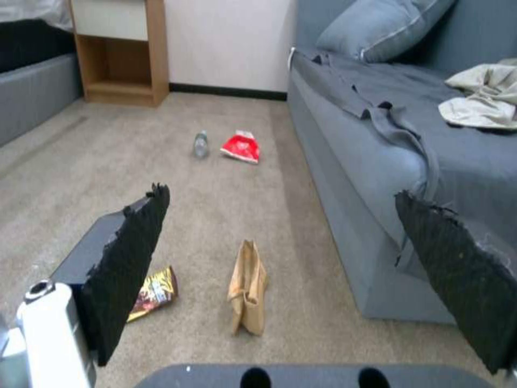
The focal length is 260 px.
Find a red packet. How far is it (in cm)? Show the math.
Location: (241, 146)
Edge pixels: (228, 140), (260, 150)
Span in pixels = √((260 - 228)² + (150 - 140)²) = 34 px
Real span ≈ 14.3 cm
Distance = focal length × real span / span in pixels = 260 × 14.3 / 34 = 109.4 cm
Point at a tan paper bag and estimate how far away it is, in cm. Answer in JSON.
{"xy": [252, 302], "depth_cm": 51.0}
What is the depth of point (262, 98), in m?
1.888
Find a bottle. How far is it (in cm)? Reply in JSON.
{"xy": [202, 140], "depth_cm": 108.6}
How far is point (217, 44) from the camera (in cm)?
174.3
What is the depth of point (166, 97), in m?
1.713
